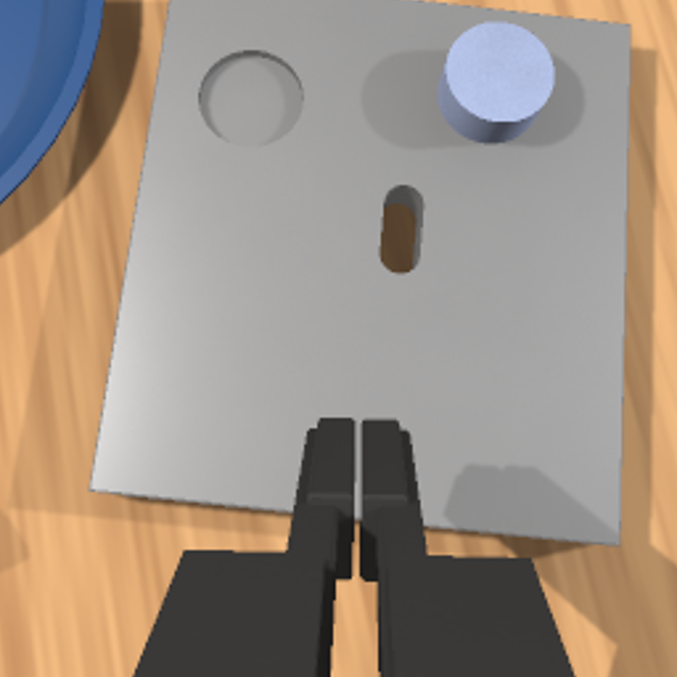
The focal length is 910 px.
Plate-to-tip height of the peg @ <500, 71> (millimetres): 13 mm
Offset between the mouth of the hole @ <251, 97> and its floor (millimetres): 3 mm
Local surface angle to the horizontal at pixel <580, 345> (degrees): 0°
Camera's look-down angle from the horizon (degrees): 80°
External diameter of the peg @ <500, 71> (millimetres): 25 mm
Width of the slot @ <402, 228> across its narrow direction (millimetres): 9 mm
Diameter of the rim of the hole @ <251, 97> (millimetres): 25 mm
